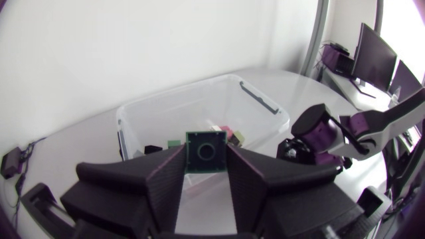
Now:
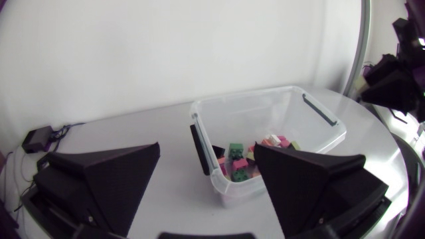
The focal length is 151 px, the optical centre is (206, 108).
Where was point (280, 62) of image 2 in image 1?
[227, 48]
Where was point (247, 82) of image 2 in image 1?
[192, 72]
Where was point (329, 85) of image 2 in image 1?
[285, 65]
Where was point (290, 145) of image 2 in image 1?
[233, 135]
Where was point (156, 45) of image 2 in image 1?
[94, 49]
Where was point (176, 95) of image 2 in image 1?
[122, 95]
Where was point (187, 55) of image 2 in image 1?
[126, 54]
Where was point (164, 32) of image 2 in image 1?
[101, 35]
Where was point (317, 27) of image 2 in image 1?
[269, 9]
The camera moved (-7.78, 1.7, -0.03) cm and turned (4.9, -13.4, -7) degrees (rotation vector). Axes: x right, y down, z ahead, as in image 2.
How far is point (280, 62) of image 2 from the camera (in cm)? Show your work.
Same point in image 1: (227, 48)
Lens distortion: too large to triangulate
Depth ≈ 64.9 cm
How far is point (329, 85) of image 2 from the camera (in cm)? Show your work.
Same point in image 1: (285, 65)
Lens distortion: too large to triangulate
Depth ≈ 90.8 cm
